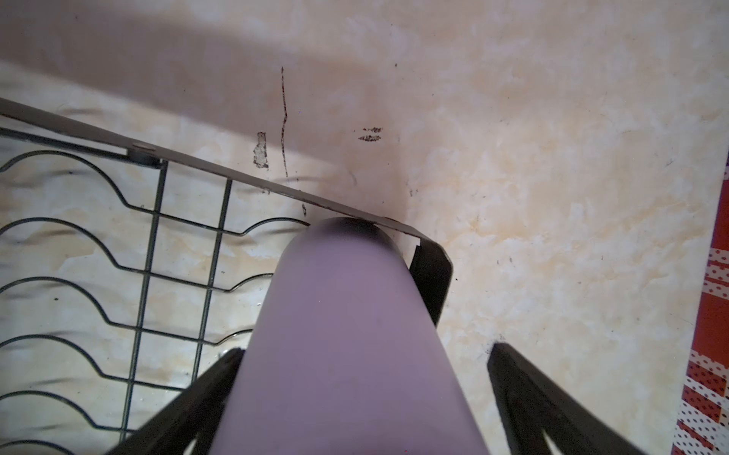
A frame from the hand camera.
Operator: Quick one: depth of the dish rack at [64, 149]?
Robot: Approx. 0.149 m.
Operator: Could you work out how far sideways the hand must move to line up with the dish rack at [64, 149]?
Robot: Left by 0.178 m.
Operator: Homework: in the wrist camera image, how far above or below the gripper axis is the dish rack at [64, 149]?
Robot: Up by 0.058 m.
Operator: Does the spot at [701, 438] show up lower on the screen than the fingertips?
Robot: Yes.
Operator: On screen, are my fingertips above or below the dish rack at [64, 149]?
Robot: Below.
